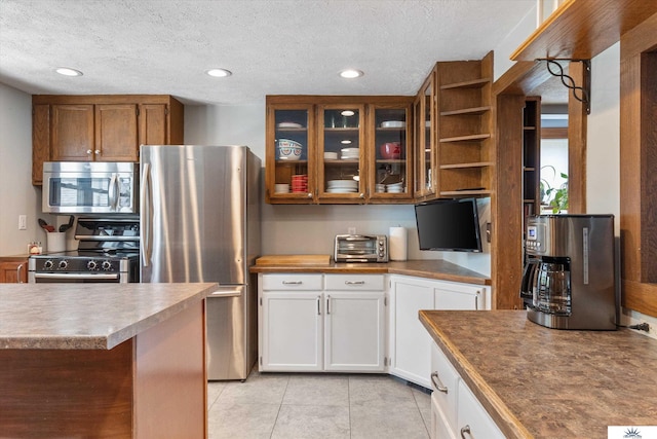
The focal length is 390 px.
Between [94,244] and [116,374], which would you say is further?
[94,244]

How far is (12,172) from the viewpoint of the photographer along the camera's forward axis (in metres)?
3.20

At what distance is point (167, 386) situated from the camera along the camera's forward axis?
1356 mm

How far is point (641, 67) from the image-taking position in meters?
1.23

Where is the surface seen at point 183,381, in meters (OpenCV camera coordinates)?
(-0.57, 0.63, 1.51)

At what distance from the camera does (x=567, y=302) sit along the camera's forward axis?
1.28 m

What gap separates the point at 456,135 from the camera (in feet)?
8.71

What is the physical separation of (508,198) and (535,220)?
1.00 meters

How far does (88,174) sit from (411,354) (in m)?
3.03

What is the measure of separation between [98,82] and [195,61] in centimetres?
102

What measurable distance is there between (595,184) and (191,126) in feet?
10.9

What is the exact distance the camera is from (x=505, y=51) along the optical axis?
2.30m

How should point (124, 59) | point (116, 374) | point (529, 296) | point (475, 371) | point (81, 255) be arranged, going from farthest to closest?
point (81, 255) → point (124, 59) → point (529, 296) → point (116, 374) → point (475, 371)

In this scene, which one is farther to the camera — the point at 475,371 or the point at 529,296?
the point at 529,296

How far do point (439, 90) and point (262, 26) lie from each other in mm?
1252

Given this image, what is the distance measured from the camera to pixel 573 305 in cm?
127

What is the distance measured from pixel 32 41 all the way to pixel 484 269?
10.4 feet

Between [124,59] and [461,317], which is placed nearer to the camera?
[461,317]

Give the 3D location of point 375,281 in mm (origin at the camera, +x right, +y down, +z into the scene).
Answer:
(367, 485, 3047)

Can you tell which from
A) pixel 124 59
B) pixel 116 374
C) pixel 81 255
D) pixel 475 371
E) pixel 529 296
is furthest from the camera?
pixel 81 255

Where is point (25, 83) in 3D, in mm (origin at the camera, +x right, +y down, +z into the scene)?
(-2440, -1090, 3115)

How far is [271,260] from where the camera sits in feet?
10.5

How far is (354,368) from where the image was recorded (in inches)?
120
